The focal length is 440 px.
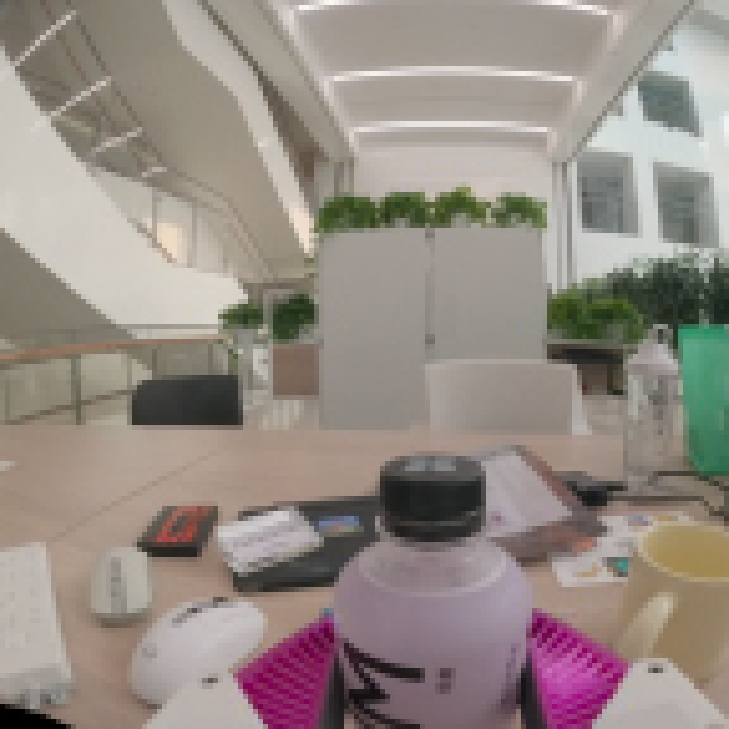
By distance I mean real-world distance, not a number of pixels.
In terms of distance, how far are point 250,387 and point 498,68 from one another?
5.483m

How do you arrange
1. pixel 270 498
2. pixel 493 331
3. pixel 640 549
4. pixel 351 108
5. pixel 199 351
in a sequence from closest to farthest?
pixel 640 549 → pixel 270 498 → pixel 493 331 → pixel 199 351 → pixel 351 108

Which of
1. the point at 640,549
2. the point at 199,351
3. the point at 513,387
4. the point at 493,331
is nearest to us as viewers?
the point at 640,549

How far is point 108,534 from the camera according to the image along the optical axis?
17.82 inches

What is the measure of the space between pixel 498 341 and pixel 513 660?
117.06 inches

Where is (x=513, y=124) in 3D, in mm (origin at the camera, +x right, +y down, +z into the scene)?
(2368, -4345, 6605)

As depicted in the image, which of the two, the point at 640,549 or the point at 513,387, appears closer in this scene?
the point at 640,549

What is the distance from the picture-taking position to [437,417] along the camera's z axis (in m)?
1.059

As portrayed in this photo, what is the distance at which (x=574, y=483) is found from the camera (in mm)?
503

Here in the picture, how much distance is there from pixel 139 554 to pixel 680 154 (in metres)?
6.995

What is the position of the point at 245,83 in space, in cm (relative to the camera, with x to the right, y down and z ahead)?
(-168.8, -372.4, 470.4)

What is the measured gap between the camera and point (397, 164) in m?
7.323

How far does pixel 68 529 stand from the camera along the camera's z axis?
0.457 meters

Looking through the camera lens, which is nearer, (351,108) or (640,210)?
(640,210)

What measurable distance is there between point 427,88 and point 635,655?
739.9cm

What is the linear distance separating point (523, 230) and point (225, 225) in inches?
178.85

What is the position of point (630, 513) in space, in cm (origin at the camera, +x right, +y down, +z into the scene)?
(32.7, 17.7, 45.3)

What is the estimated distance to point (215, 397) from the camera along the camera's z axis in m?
1.505

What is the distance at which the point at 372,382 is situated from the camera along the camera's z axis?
3.094 m

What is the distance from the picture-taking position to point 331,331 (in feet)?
10.277

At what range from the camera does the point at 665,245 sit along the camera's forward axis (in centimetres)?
498.9

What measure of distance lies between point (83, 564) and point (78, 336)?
3.651m

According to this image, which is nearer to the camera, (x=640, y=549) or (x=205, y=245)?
(x=640, y=549)
